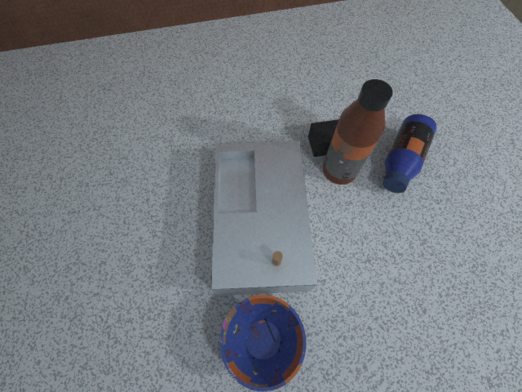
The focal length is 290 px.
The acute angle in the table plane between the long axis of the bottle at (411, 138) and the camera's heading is 30 deg.
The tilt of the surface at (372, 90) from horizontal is 0 deg.
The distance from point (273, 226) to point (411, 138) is 9 in.
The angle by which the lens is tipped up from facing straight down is 26 deg.
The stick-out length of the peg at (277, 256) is 1 in.
